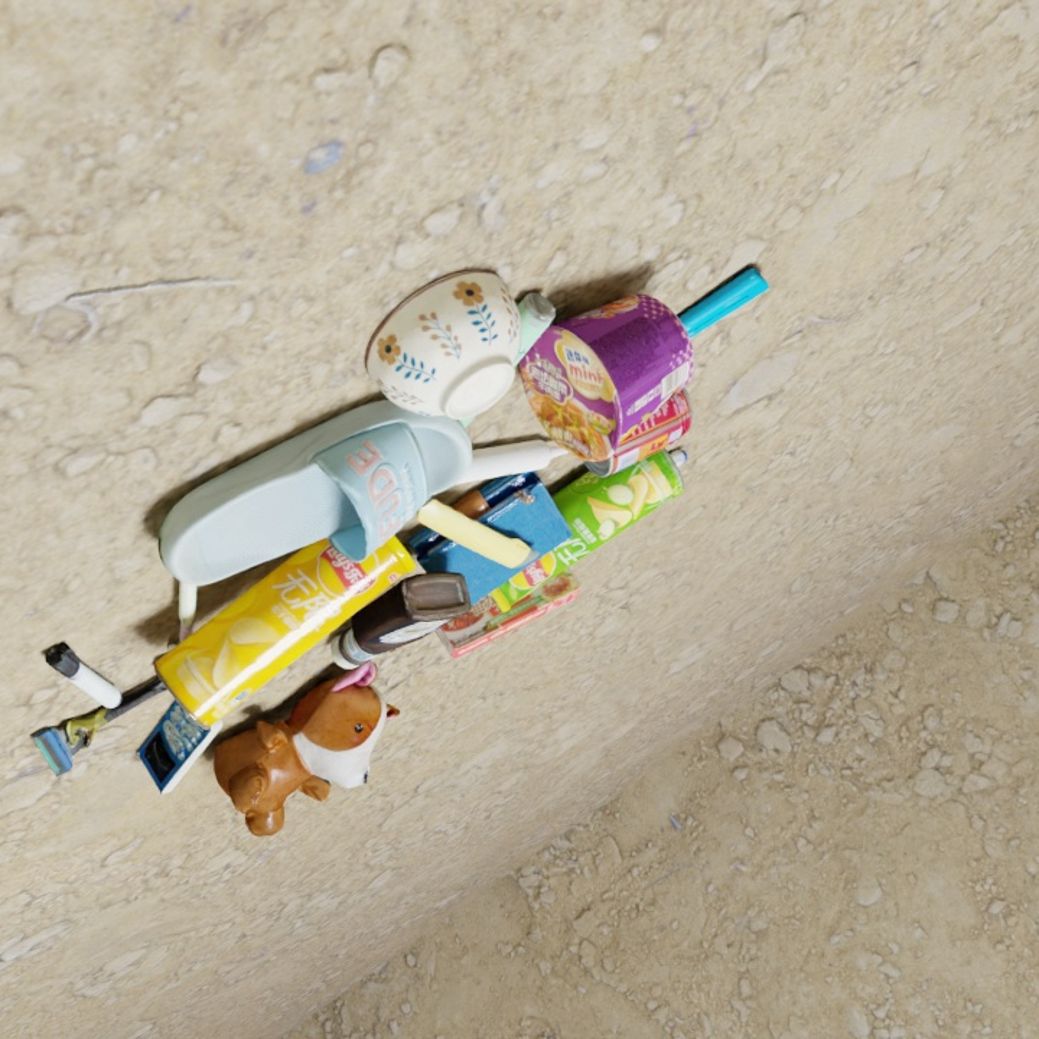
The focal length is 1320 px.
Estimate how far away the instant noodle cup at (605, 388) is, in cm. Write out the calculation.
Opposite edges: (517, 370), (692, 370)
Real span across the view: about 13.3 cm
Apparent span = 692 - 517 = 175 px
Depth = focal length * real span / apparent span = 1320 * 13.3 / 175 = 100.3 cm
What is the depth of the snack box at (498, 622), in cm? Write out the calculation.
Opposite edges: (444, 643), (574, 577)
Real span across the view: about 14.7 cm
Apparent span = sqrt((574 - 444)^2 + (643 - 577)^2) = 146 px
Depth = focal length * real span / apparent span = 1320 * 14.7 / 146 = 132.9 cm
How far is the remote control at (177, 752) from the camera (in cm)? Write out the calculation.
Opposite edges: (216, 724), (162, 793)
Real span across the view: about 8.0 cm
Apparent span = sqrt((216 - 162)^2 + (793 - 724)^2) = 88 px
Depth = focal length * real span / apparent span = 1320 * 8.0 / 88 = 120.0 cm
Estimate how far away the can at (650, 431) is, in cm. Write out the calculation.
Opposite edges: (589, 471), (688, 396)
Real span across the view: about 10.9 cm
Apparent span = sqrt((688 - 589)^2 + (471 - 396)^2) = 124 px
Depth = focal length * real span / apparent span = 1320 * 10.9 / 124 = 116.0 cm
